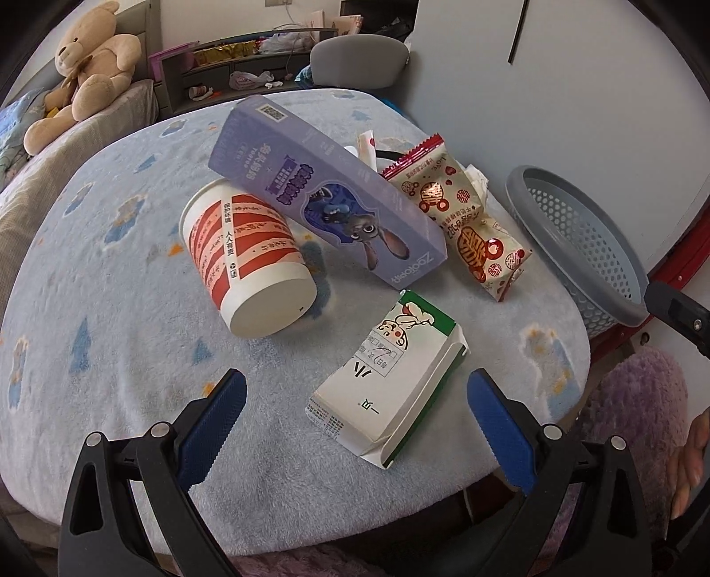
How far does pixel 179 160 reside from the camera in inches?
10.83

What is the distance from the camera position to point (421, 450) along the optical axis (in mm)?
132

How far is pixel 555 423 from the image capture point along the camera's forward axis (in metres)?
0.141

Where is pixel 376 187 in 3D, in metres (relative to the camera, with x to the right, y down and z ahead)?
(0.011, -0.064, 0.141)

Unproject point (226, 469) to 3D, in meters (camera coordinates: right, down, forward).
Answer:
(-0.070, 0.089, 0.115)

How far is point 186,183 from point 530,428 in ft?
1.155

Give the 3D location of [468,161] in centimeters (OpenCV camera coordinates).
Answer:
(32.8, -41.4, 67.5)

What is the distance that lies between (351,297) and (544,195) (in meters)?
0.382

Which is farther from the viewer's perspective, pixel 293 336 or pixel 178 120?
pixel 178 120

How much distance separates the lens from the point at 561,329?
0.600ft

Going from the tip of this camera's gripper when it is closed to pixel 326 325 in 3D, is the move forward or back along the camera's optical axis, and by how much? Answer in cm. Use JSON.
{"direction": "forward", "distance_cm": 3.9}

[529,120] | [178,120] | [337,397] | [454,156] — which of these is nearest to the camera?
[337,397]

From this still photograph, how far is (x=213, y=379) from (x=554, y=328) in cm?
25.4

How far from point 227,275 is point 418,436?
0.131 metres

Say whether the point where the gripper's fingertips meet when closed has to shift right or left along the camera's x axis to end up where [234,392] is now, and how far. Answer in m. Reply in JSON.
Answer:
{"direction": "left", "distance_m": 0.049}

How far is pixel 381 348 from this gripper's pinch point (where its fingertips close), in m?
0.018

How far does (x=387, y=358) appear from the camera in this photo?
13.1 cm

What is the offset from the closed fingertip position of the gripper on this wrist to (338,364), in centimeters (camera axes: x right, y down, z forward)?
(-1.0, 0.1, 2.5)

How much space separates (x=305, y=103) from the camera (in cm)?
40.2

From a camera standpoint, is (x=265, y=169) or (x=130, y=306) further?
(x=130, y=306)

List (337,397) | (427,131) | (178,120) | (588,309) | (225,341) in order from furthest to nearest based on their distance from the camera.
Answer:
1. (427,131)
2. (178,120)
3. (588,309)
4. (225,341)
5. (337,397)

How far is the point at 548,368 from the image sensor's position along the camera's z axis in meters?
0.163

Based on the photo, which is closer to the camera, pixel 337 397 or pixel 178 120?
pixel 337 397

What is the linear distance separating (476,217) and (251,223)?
0.145m

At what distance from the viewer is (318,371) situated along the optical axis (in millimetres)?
152

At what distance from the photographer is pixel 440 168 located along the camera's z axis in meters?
0.157

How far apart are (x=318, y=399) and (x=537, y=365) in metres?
0.156
